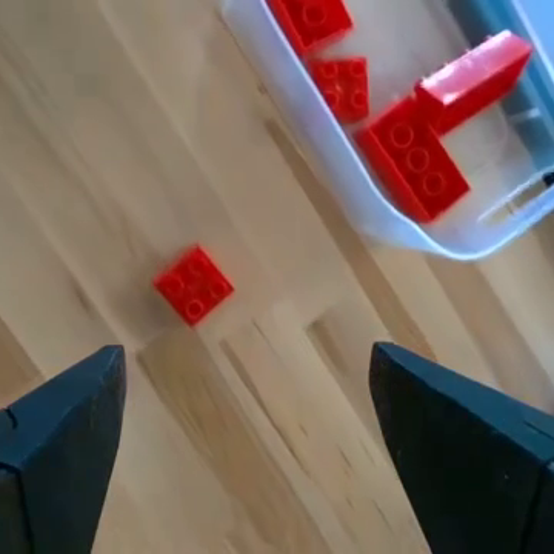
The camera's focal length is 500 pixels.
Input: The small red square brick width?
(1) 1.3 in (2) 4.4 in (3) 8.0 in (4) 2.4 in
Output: 1
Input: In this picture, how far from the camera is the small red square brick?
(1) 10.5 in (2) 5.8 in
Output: 1
